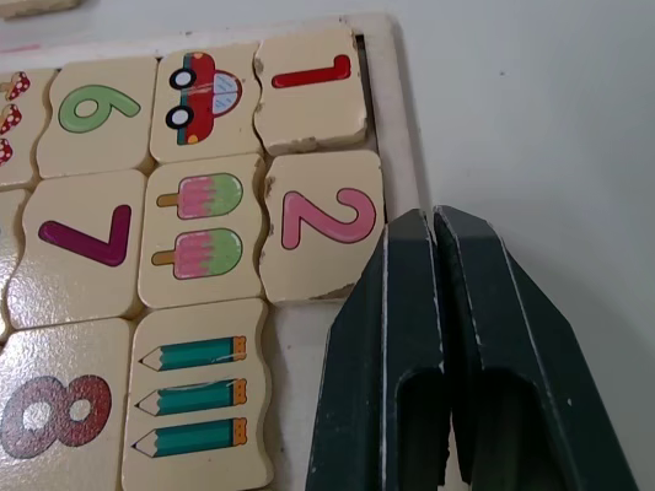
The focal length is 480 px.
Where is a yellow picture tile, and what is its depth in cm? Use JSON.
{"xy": [199, 379], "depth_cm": 9.4}
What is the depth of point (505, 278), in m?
0.07
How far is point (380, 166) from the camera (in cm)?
11.3
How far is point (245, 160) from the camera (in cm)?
11.5
